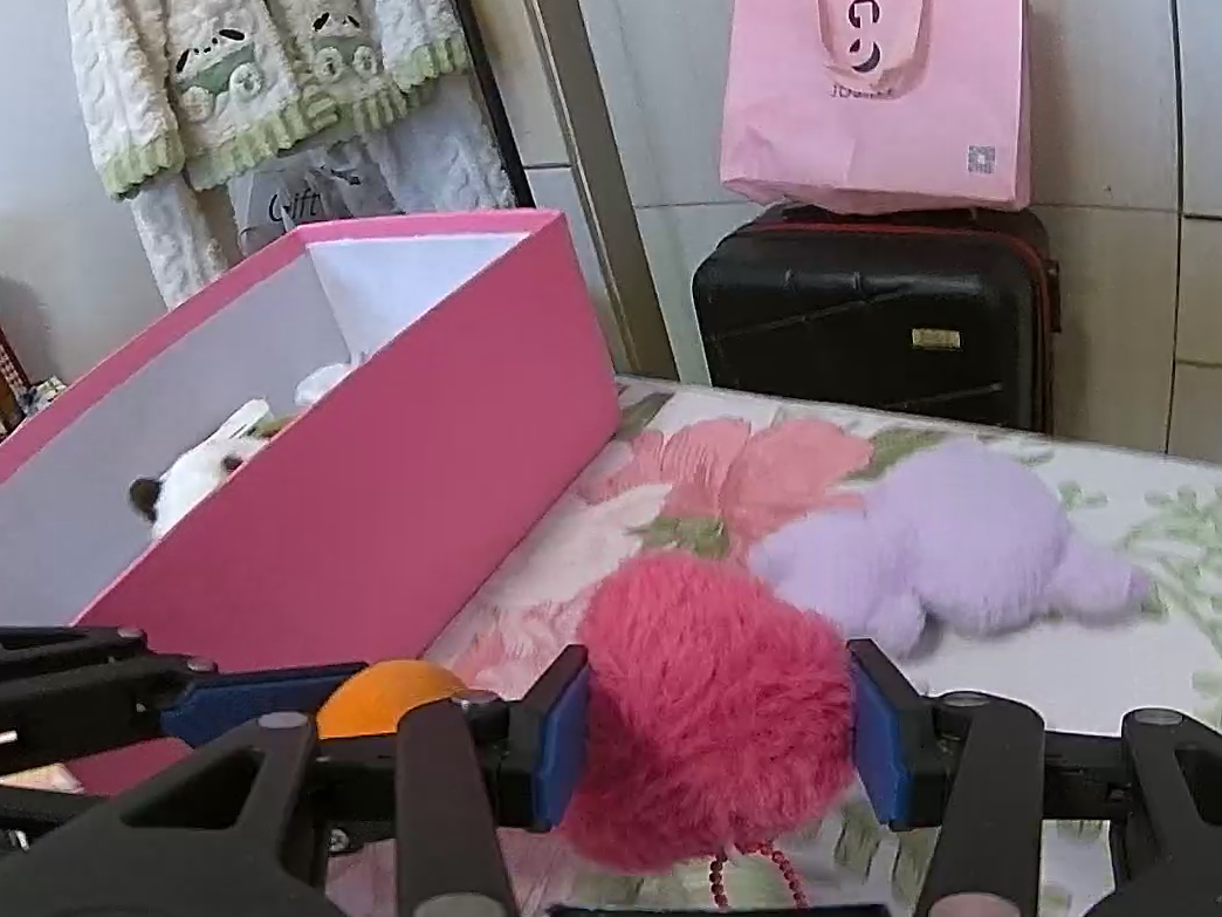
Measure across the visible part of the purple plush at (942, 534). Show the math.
Actual size ≈ 6.0 cm
Edges: (928, 449), (959, 629)
Size in the image = √((959 − 928)² + (629 − 449)²) = 183 px
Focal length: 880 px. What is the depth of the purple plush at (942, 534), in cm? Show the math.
Depth = focal length × actual size ÷ size in the image = 880 × 6.0 ÷ 183 = 28.9 cm
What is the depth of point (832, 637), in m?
0.142
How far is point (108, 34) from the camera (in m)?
0.793
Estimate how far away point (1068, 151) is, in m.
0.848
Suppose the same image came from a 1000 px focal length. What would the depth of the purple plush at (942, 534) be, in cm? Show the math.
Depth = focal length × actual size ÷ size in the image = 1000 × 6.0 ÷ 183 = 32.8 cm
